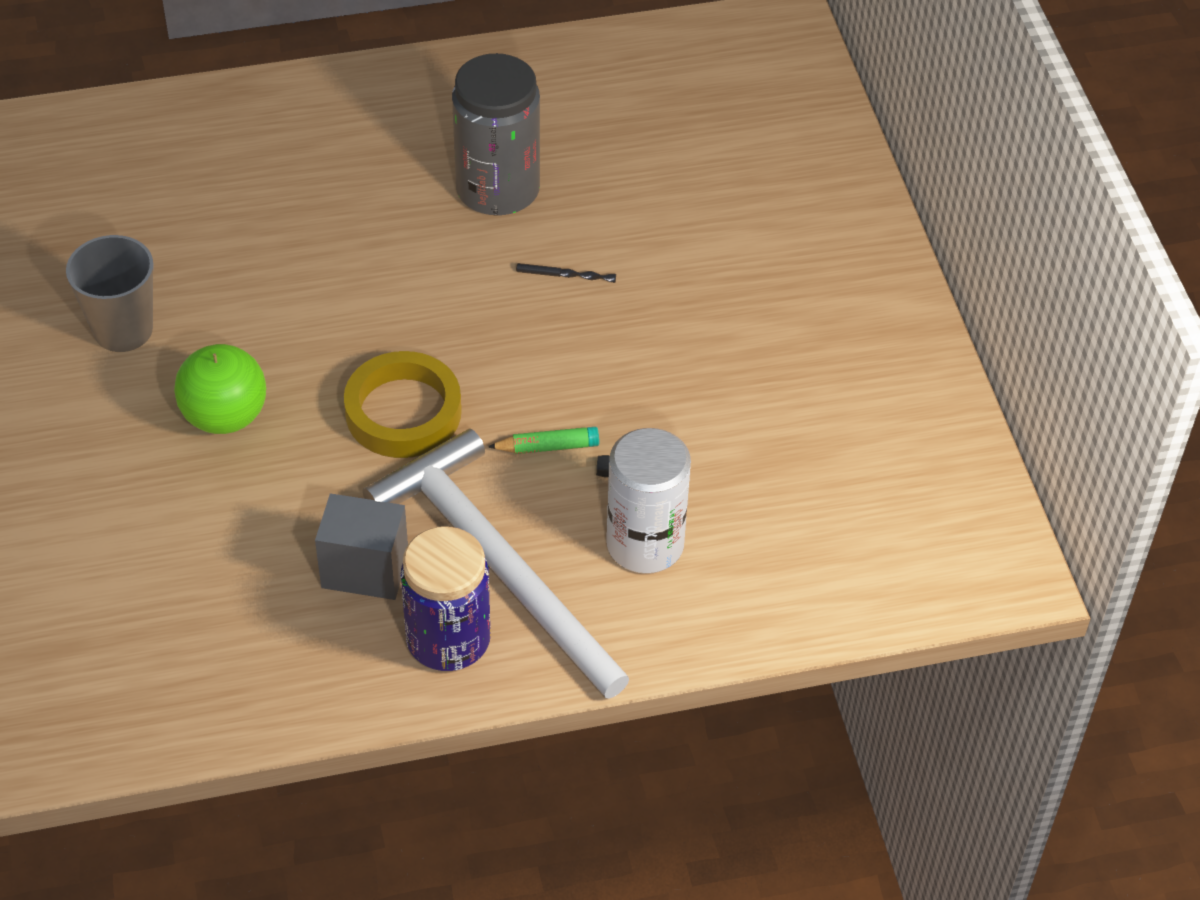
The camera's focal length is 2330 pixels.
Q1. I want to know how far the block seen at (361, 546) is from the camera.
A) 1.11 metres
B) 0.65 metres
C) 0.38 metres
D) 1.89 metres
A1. D

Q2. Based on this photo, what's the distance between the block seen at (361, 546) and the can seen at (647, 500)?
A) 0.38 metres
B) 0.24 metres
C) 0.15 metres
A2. B

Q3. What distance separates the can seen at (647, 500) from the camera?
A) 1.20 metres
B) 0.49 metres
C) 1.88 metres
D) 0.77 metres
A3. C

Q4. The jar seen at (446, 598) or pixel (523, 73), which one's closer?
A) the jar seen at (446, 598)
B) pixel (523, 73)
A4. A

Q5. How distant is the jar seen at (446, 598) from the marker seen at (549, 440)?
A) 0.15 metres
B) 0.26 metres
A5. B

